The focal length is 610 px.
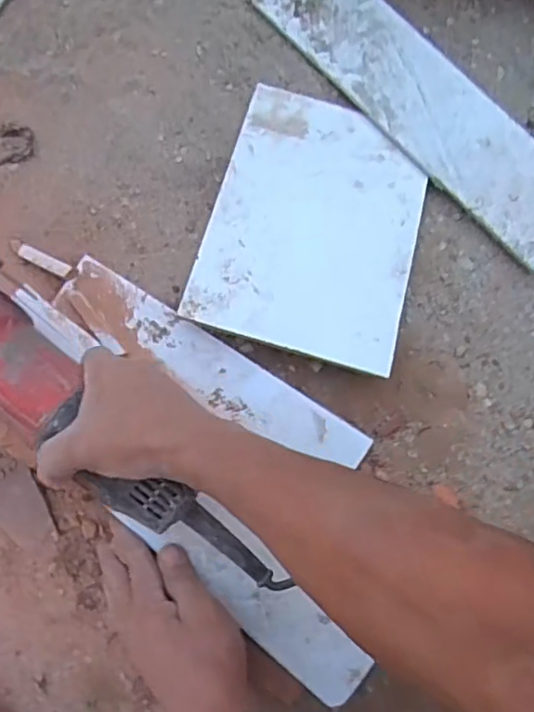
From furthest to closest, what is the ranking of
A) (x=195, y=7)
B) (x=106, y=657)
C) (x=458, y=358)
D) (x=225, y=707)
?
(x=195, y=7), (x=458, y=358), (x=106, y=657), (x=225, y=707)

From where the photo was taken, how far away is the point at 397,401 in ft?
1.77

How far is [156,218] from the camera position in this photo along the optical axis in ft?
1.88

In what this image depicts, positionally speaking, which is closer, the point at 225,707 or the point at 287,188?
the point at 225,707

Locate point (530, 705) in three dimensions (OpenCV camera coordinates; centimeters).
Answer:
(10.3, 13.6, 23.9)

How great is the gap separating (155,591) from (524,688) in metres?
0.26

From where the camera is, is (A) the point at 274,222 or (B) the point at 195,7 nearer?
(A) the point at 274,222

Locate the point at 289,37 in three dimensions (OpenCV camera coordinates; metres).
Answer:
(0.022, -0.309, 0.590)

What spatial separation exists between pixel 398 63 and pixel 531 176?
163mm

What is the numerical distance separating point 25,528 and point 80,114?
15.19 inches

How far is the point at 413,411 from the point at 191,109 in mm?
355

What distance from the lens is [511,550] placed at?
0.857 feet

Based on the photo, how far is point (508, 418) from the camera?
53.2cm

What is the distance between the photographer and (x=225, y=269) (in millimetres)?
519

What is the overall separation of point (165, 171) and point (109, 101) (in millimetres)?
93

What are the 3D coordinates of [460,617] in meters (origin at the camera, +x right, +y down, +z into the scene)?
(0.082, 0.111, 0.259)

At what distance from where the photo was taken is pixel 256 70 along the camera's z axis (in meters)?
0.59

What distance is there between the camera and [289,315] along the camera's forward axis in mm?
515

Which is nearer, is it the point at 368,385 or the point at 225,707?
the point at 225,707

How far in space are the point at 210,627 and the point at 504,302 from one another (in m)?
0.37

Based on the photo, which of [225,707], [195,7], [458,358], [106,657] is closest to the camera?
[225,707]

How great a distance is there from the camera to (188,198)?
57.3 centimetres

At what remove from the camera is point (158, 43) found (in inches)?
23.99
